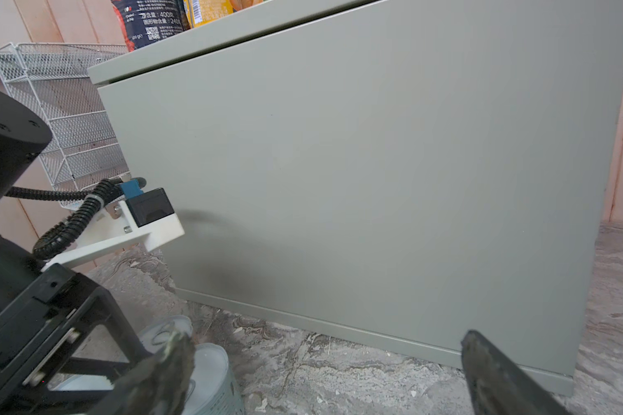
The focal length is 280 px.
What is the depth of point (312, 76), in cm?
24.0
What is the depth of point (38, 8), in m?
0.593
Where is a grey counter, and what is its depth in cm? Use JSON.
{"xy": [378, 160], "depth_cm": 24.2}
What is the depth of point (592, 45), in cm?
16.3
